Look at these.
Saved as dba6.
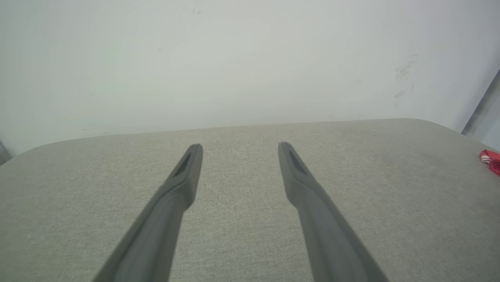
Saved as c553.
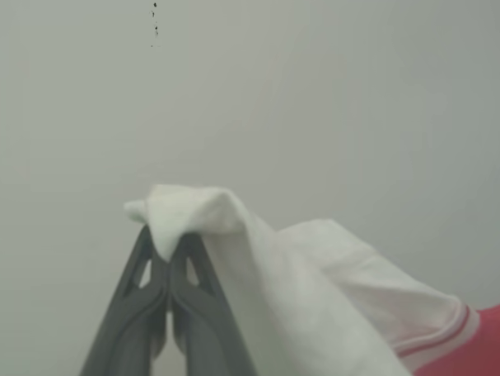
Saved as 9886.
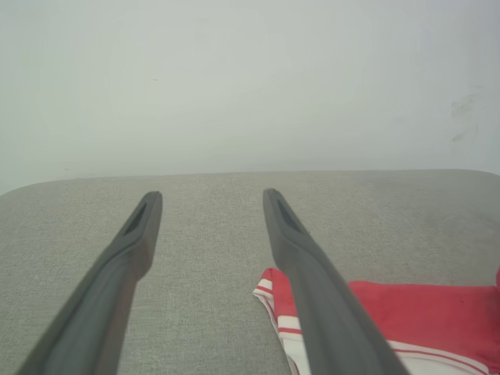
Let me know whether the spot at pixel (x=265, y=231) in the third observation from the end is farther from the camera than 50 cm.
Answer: no
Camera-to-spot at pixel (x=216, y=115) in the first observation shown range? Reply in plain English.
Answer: The distance between the lens and the spot at pixel (x=216, y=115) in the first observation shown is 63.6 cm.
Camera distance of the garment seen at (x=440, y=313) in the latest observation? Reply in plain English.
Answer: The photo places the garment seen at (x=440, y=313) in the latest observation at a depth of 24.9 cm.
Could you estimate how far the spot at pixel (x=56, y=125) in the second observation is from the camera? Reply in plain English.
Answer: The distance from the camera to the spot at pixel (x=56, y=125) in the second observation comes out to 39.7 cm.
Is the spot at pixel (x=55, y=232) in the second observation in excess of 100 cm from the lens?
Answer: no
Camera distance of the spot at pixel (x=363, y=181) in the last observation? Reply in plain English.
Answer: The spot at pixel (x=363, y=181) in the last observation lies at roughly 51.6 cm from the camera.
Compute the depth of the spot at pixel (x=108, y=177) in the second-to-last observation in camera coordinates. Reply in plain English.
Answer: Seen from the camera, the spot at pixel (x=108, y=177) in the second-to-last observation lies at a depth of 42.4 cm.
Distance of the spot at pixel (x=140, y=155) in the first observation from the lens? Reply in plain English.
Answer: The photo places the spot at pixel (x=140, y=155) in the first observation at a depth of 34.8 cm.
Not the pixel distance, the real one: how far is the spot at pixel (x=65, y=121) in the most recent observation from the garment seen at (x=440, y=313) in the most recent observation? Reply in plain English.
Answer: The distance separating the spot at pixel (x=65, y=121) in the most recent observation and the garment seen at (x=440, y=313) in the most recent observation is roughly 77.2 cm.
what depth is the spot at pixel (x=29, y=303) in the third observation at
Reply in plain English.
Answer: From the lens, the spot at pixel (x=29, y=303) in the third observation is about 23.5 cm away.
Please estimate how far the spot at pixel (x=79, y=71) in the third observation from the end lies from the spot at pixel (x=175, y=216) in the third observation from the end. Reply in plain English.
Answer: distance from the spot at pixel (x=79, y=71) in the third observation from the end to the spot at pixel (x=175, y=216) in the third observation from the end is roughly 65.4 cm
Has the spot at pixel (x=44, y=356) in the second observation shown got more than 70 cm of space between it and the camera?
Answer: no
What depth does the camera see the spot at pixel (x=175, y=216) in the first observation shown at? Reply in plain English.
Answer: The spot at pixel (x=175, y=216) in the first observation shown lies at roughly 7.0 cm from the camera.
